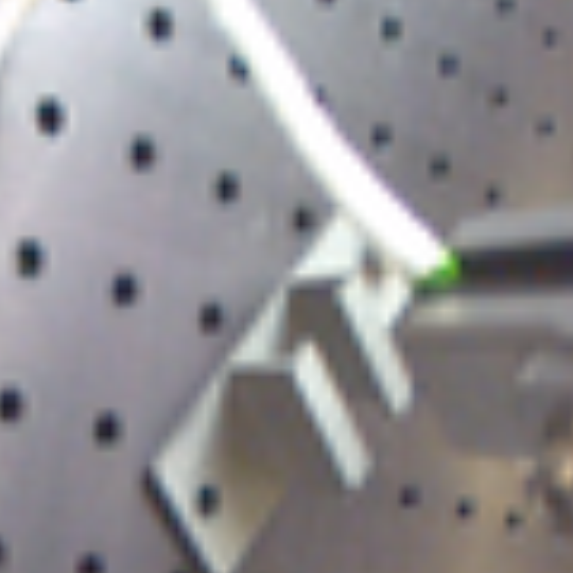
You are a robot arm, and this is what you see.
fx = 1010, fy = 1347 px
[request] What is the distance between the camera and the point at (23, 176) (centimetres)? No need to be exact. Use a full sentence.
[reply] Looking through the camera, the point at (23, 176) is about 21 cm away.
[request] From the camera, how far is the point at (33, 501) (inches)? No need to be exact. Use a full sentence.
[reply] In this image, the depth of the point at (33, 501) is roughly 8 in.
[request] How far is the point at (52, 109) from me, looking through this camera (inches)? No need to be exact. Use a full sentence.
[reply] The camera is separated from the point at (52, 109) by 9 in.
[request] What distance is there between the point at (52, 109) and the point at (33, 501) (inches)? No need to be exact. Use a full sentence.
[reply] The vector from the point at (52, 109) to the point at (33, 501) has a length of 3 in.
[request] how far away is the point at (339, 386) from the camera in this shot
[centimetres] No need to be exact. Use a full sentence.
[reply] The camera sees the point at (339, 386) at a depth of 25 cm.
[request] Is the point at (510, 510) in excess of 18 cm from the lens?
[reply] Yep.
